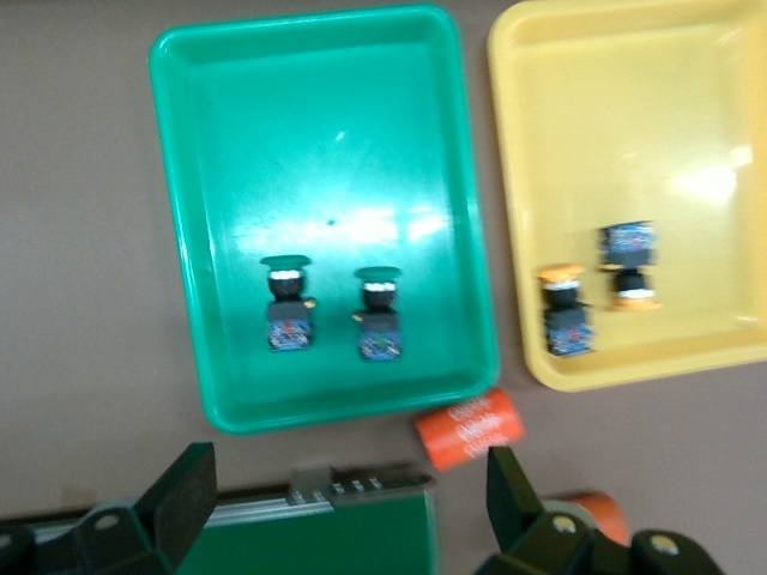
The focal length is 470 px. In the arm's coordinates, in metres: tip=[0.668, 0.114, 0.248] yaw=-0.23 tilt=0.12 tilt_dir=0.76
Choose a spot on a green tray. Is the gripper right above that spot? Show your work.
Green tray: at (193, 216)
Where the gripper would land: (353, 352)
Error right in the picture ~ -0.131 m
Error up in the picture ~ 0.120 m
Picture right, in the arm's axes = (cos(yaw), sin(yaw)) = (cos(-0.23), sin(-0.23)) = (0.974, -0.228)
Picture up, in the arm's axes = (-sin(yaw), cos(yaw)) = (0.228, 0.974)
Move = error right * picture right + error up * picture up = -0.131 * (0.974, -0.228) + 0.120 * (0.228, 0.974) = (-0.100, 0.147) m
Target = tip + move = (0.668, 0.114) + (-0.100, 0.147) = (0.568, 0.261) m
Distance to move = sqrt((-0.100)**2 + 0.147**2) = 0.178 m
Lined up (within 0.02 m)? 0.178 >= 0.02, so no
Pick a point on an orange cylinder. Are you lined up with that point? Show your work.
Orange cylinder: at (470, 427)
Where the gripper would land: (353, 352)
Error right in the picture ~ 0.098 m
Error up in the picture ~ -0.060 m
Picture right, in the arm's axes = (cos(yaw), sin(yaw)) = (cos(-0.23), sin(-0.23)) = (0.974, -0.228)
Picture up, in the arm's axes = (-sin(yaw), cos(yaw)) = (0.228, 0.974)
Move = error right * picture right + error up * picture up = 0.098 * (0.974, -0.228) + (-0.060) * (0.228, 0.974) = (0.082, -0.081) m
Target = tip + move = (0.668, 0.114) + (0.082, -0.081) = (0.750, 0.033) m
Distance to move = sqrt(0.082**2 + (-0.081)**2) = 0.115 m
Lined up (within 0.02 m)? 0.115 >= 0.02, so no
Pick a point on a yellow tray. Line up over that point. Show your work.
Yellow tray: at (527, 144)
Where the gripper would land: (353, 352)
Error right in the picture ~ 0.159 m
Error up in the picture ~ 0.186 m
Picture right, in the arm's axes = (cos(yaw), sin(yaw)) = (cos(-0.23), sin(-0.23)) = (0.974, -0.228)
Picture up, in the arm's axes = (-sin(yaw), cos(yaw)) = (0.228, 0.974)
Move = error right * picture right + error up * picture up = 0.159 * (0.974, -0.228) + 0.186 * (0.228, 0.974) = (0.197, 0.145) m
Target = tip + move = (0.668, 0.114) + (0.197, 0.145) = (0.865, 0.259) m
Distance to move = sqrt(0.197**2 + 0.145**2) = 0.245 m
Already lined up (within 0.02 m)? 0.245 >= 0.02, so no
